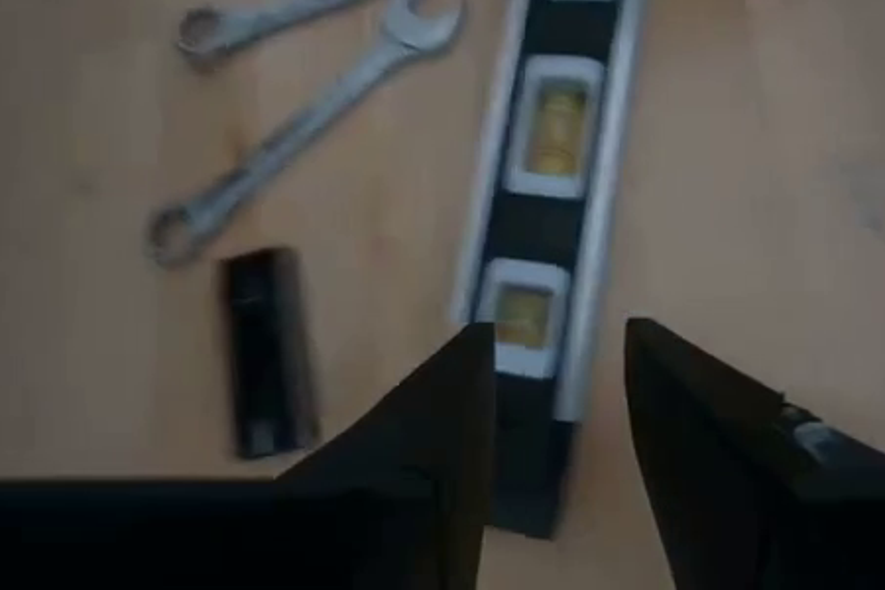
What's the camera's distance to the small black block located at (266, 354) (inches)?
8.0 in
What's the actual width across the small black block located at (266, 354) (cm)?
2.6 cm
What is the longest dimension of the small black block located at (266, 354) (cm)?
6.5 cm
